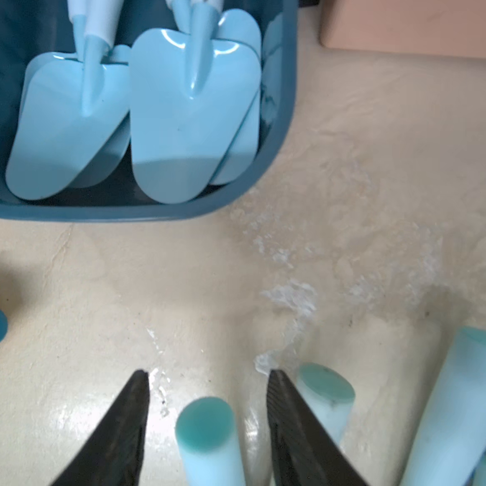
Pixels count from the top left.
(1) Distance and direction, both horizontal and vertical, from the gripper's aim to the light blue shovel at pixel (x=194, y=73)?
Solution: 9 mm left, 92 mm up
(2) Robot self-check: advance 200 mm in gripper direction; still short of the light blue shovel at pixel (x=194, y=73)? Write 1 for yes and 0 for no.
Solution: 0
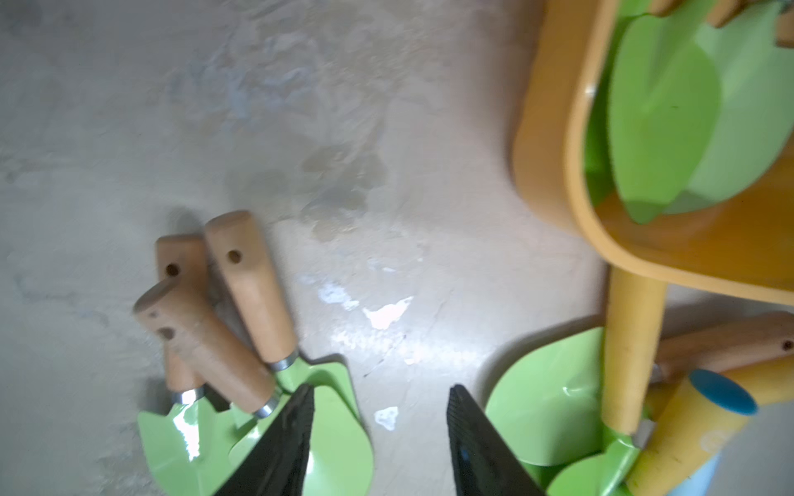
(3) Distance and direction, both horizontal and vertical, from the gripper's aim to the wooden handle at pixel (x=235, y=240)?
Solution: 71 mm left, 31 mm up
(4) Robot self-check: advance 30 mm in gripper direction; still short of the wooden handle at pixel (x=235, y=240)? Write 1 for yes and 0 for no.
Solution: 1
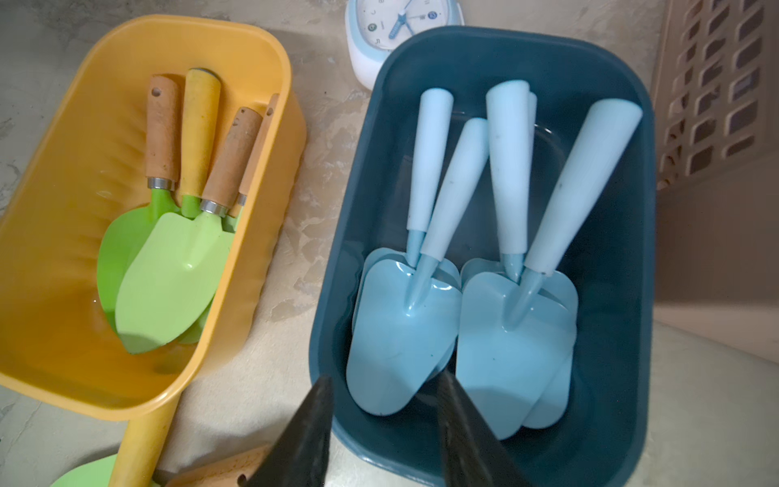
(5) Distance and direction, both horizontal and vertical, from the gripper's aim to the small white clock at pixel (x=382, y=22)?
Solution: 5 mm left, 140 mm up
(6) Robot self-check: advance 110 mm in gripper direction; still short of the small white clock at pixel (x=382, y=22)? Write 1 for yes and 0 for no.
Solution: 1
